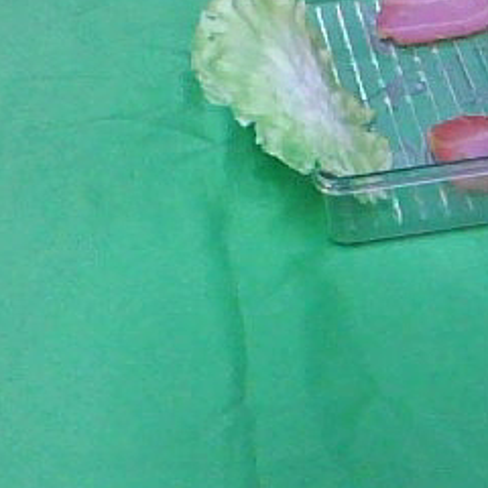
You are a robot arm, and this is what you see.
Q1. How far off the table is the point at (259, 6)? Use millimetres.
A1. Its height is 71 mm.

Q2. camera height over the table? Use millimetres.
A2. It's 361 mm up.

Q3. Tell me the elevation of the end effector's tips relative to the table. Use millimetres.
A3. I'd estimate 250 mm.

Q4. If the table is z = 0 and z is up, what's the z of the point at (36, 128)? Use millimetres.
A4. It's 0 mm up.

